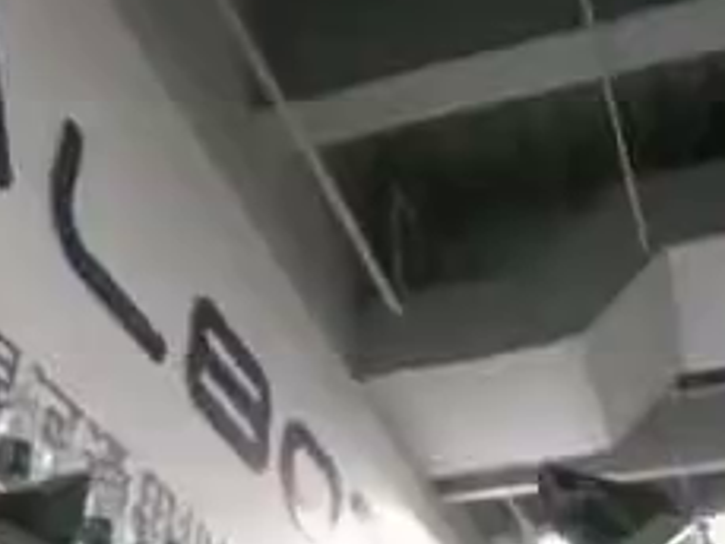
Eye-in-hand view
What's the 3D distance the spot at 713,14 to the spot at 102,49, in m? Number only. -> 1.357
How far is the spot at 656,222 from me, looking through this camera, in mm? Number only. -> 3051
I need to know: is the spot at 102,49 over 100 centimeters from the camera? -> Yes
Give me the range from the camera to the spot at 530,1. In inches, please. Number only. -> 98.8
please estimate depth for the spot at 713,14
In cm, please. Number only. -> 237.5
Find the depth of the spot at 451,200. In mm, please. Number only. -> 3323
